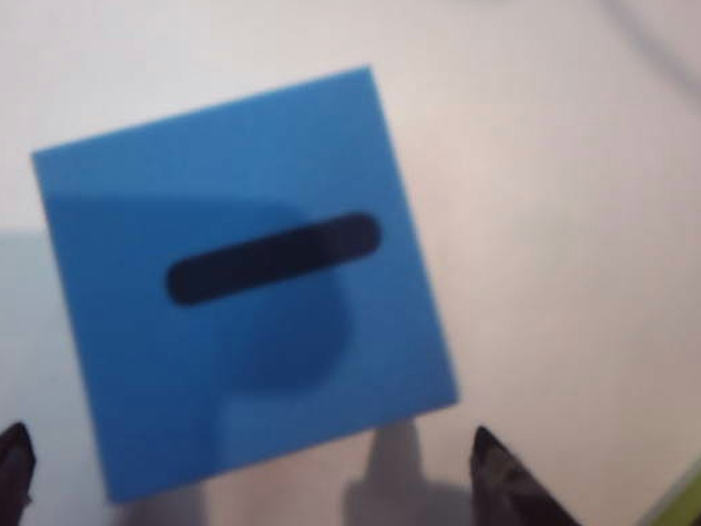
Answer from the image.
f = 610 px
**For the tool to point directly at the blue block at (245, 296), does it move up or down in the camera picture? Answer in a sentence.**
I'd say up.

